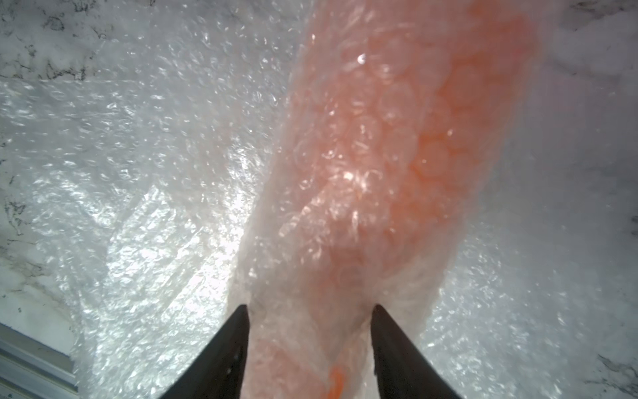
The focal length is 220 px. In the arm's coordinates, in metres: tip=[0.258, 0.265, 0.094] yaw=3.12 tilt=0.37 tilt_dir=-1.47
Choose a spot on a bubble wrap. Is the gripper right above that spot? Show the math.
Bubble wrap: at (143, 150)
Where the gripper would land: (316, 263)
Offset right in the image ~ -0.122 m
Offset up in the image ~ 0.071 m
Image right, in the arm's axes = (cos(yaw), sin(yaw)) = (cos(3.12), sin(3.12)) = (-1.000, 0.022)
Image up, in the arm's axes = (-sin(yaw), cos(yaw)) = (-0.022, -1.000)
Move = offset right * image right + offset up * image up = -0.122 * (-1.000, 0.022) + 0.071 * (-0.022, -1.000) = (0.120, -0.074) m
Target = tip + move = (0.258, 0.265) + (0.120, -0.074) = (0.378, 0.191) m
Length of the move = sqrt(0.120**2 + (-0.074)**2) = 0.141 m
Lined up (within 0.02 m)? 0.141 >= 0.02, so no
